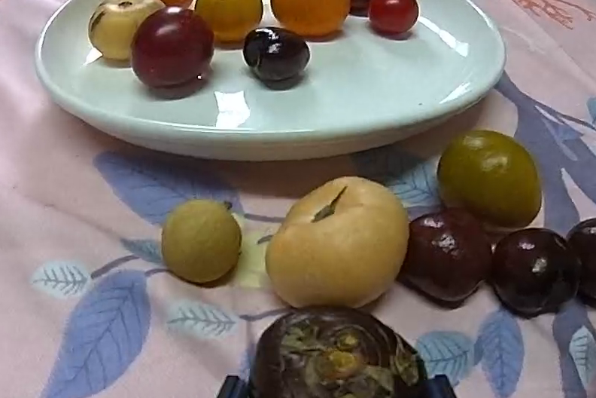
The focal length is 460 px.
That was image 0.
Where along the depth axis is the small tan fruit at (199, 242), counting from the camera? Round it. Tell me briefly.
13 cm.
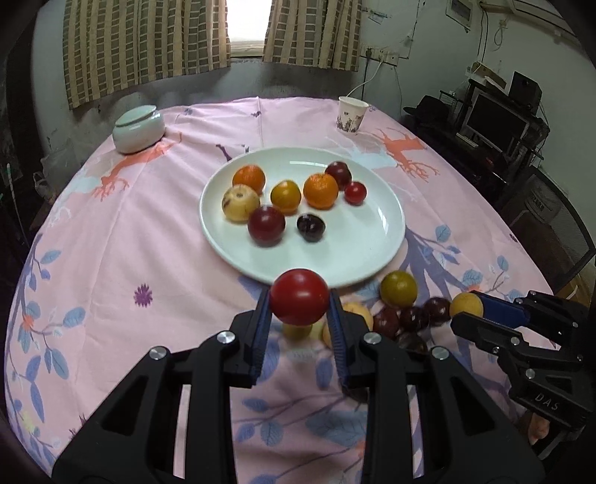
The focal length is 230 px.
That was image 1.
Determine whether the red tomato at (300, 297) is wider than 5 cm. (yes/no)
No
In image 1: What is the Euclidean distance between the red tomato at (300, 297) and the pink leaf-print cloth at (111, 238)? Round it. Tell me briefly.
About 29 cm apart.
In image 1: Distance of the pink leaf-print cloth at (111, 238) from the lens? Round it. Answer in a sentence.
It's 24 cm away.
